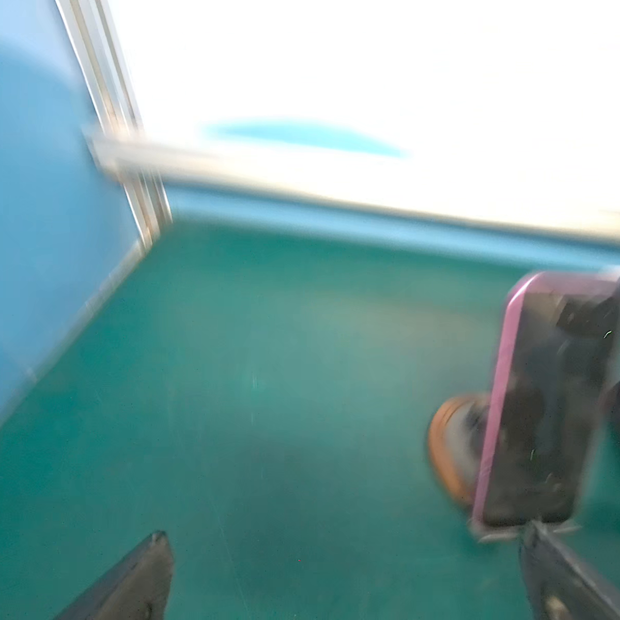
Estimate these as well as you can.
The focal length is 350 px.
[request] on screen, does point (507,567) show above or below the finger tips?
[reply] Below.
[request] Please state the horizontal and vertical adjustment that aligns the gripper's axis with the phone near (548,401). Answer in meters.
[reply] 0.105 meters to the right and 0.023 meters down.
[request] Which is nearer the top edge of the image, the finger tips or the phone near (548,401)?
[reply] The phone near (548,401).
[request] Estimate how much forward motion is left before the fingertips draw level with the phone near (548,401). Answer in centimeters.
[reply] Roughly 8.1 centimeters.
